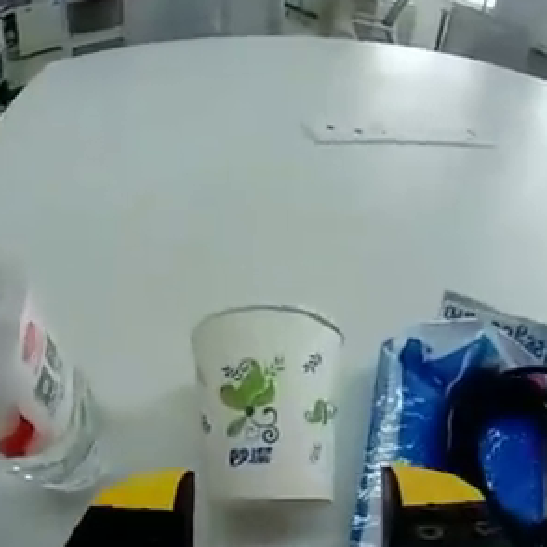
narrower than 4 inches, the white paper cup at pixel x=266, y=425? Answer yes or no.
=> Yes
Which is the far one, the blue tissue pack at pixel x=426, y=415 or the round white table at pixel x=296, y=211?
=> The round white table
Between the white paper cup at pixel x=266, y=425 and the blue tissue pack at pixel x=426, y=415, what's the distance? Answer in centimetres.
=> 8.8 centimetres
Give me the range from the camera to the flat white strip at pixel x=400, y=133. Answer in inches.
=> 18.1 inches
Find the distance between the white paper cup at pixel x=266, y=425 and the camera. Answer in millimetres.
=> 143 millimetres
